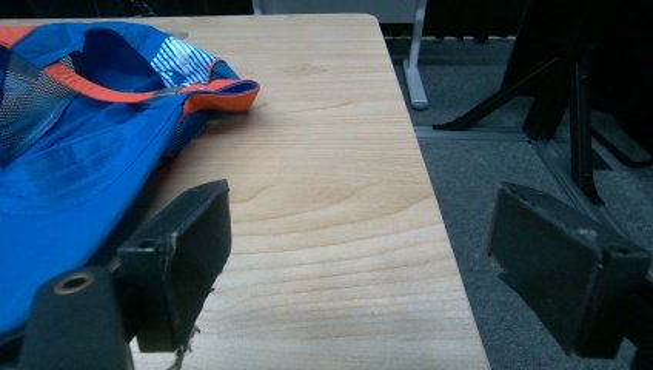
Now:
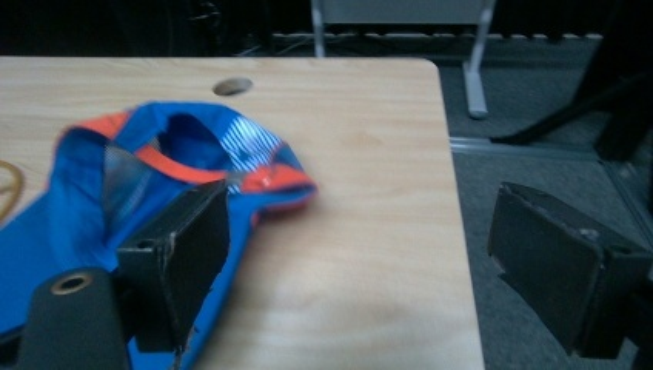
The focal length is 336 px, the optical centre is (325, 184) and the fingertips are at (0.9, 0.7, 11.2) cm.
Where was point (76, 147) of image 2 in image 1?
out of view
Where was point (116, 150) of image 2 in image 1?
[19, 69]
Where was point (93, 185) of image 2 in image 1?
out of view
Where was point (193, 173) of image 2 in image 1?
[117, 95]
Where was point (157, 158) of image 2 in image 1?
[74, 78]
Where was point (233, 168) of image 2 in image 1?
[164, 88]
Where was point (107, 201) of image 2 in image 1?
[7, 124]
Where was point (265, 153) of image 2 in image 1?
[202, 72]
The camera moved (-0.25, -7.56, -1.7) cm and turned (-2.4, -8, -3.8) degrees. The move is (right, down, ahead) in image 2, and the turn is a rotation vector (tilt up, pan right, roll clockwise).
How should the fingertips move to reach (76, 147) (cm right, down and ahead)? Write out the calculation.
Same point in image 1: out of view, so can't triangulate
Depth ~ 26.6 cm
Right of the camera ~ -20.0 cm
Down from the camera ~ -3.0 cm
Offset = (right, down, depth) - fingertips = (-20.0, -3.0, 26.6) - (0.9, 0.7, 11.2) = (-20.9, -3.7, 15.4) cm
If I closed now, would that point be between the fingertips? no
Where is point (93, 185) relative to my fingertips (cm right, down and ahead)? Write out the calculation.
Same point in image 1: out of view, so can't triangulate
Depth ~ 25.4 cm
Right of the camera ~ -17.8 cm
Down from the camera ~ 0.1 cm
Offset = (right, down, depth) - fingertips = (-17.8, 0.1, 25.4) - (0.9, 0.7, 11.2) = (-18.7, -0.6, 14.2) cm
If I closed now, would that point be between the fingertips? no
